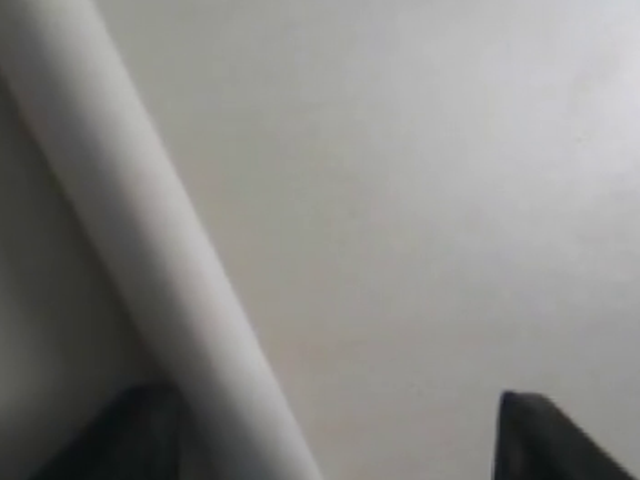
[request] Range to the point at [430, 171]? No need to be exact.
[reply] about 14 cm
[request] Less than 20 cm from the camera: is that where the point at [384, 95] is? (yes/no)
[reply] yes
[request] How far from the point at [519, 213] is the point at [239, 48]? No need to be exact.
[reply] about 6 cm
